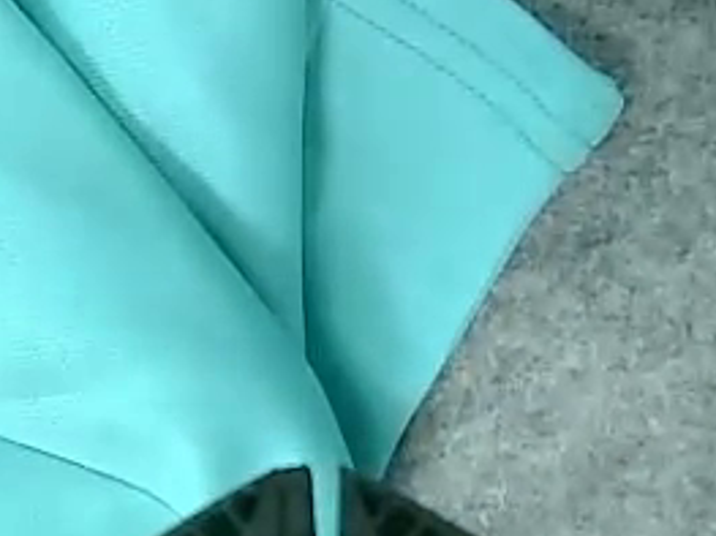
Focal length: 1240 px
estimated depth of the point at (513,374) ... 23.4 centimetres
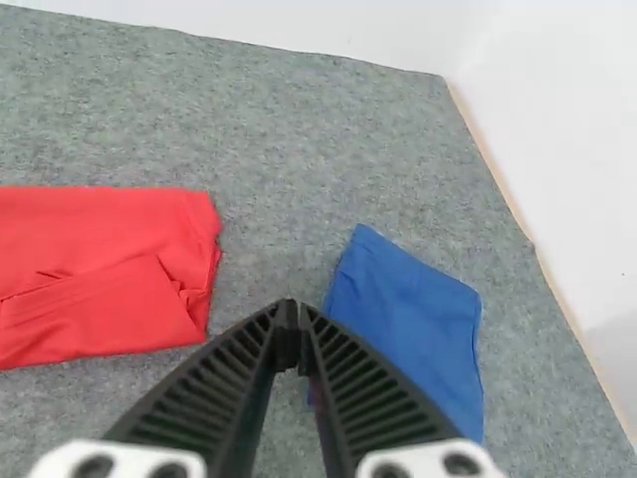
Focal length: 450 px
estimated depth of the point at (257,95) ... 50.9 centimetres
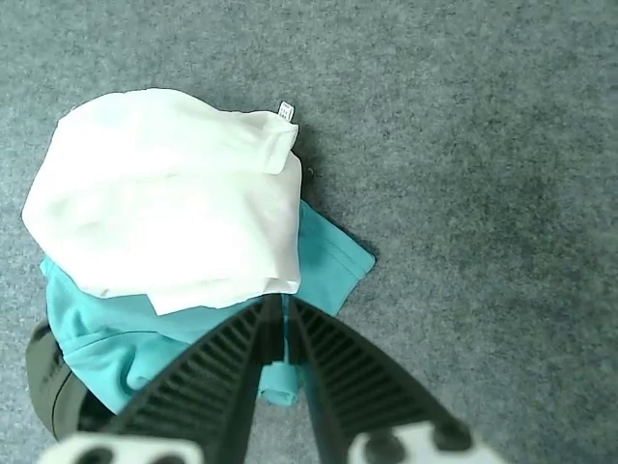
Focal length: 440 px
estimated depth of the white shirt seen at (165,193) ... 22.8 centimetres
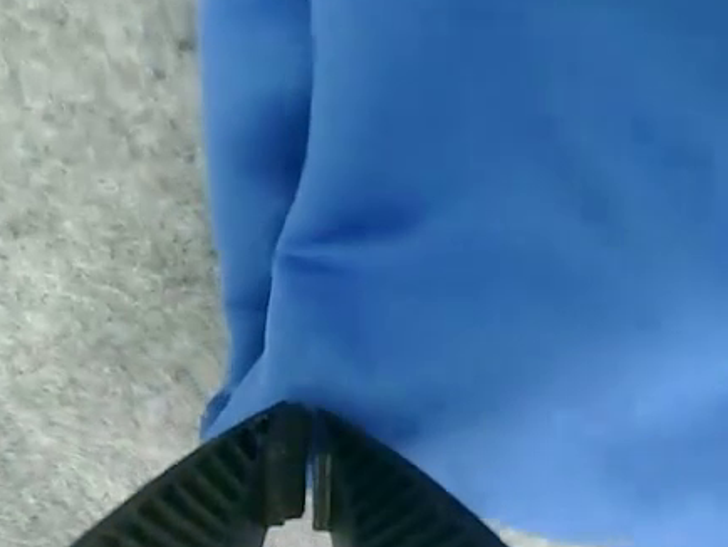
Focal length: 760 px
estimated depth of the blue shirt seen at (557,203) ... 12.1 centimetres
